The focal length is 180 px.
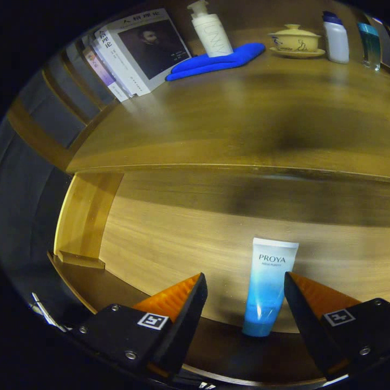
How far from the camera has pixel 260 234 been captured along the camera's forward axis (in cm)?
18.3

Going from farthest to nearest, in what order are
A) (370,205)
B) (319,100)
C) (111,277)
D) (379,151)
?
(111,277)
(370,205)
(319,100)
(379,151)

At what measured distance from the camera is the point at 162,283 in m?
0.21

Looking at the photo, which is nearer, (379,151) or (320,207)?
(379,151)

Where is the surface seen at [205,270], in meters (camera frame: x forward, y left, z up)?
(0.195, -0.009, -0.102)

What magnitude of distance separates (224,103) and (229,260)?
189 mm

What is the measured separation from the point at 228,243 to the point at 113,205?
0.23 m

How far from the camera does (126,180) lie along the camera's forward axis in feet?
1.07

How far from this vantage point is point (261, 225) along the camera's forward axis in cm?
18.6

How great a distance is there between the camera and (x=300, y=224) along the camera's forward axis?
6.55 inches

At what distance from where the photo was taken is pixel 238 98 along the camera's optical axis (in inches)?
5.39

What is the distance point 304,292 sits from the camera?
3.22 inches

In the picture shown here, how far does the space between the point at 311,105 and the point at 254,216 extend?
14.8cm

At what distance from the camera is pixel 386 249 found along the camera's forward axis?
100 millimetres

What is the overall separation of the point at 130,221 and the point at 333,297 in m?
0.29

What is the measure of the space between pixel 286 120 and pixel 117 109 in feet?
1.03

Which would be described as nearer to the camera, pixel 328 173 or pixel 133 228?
pixel 328 173

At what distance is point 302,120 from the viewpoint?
9.7 centimetres

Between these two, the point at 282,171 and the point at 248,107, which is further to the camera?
the point at 248,107

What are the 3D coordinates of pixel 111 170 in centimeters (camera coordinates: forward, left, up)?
(18.1, 9.5, 3.1)

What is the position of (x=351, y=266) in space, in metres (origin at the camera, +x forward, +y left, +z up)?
(0.119, -0.162, -0.091)

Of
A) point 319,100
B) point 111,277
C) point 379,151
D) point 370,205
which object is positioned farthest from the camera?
point 111,277

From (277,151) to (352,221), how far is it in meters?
0.14
